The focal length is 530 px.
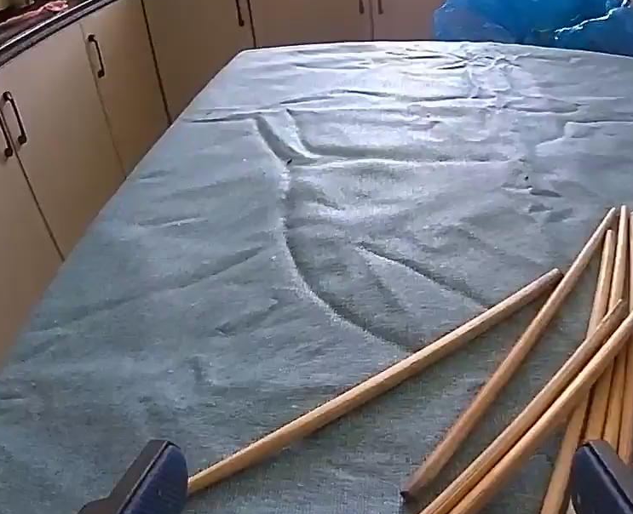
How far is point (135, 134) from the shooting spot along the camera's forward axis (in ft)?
5.052

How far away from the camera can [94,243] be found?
332 mm

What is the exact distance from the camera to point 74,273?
0.309 meters

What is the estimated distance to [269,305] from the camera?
26.8cm

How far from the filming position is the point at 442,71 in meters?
0.525

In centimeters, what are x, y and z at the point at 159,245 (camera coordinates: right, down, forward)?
(-9.9, -0.8, 32.2)

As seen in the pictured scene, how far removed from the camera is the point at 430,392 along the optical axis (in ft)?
0.701

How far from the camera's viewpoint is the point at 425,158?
37.4 centimetres

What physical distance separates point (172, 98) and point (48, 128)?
654 millimetres

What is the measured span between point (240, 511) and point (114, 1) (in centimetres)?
154.7

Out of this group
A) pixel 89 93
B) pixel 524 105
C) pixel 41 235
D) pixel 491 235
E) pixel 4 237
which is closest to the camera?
pixel 491 235

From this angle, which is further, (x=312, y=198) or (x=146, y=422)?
(x=312, y=198)

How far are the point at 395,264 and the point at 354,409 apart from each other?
9.7 centimetres

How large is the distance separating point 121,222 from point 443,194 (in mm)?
220

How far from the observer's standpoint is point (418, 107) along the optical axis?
0.451 m

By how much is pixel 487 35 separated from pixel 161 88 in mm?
1225

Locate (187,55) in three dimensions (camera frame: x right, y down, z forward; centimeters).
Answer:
(-43.4, -66.1, 159.6)

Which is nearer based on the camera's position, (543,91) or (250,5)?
(543,91)

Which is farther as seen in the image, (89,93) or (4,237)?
(89,93)

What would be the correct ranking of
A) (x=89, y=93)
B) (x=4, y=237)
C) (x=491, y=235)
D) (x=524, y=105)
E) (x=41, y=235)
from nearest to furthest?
(x=491, y=235) → (x=524, y=105) → (x=4, y=237) → (x=41, y=235) → (x=89, y=93)

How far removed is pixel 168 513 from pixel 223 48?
166.2 centimetres

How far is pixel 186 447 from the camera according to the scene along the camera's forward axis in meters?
0.203

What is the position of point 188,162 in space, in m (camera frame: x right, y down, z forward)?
(-0.104, -0.077, 0.411)
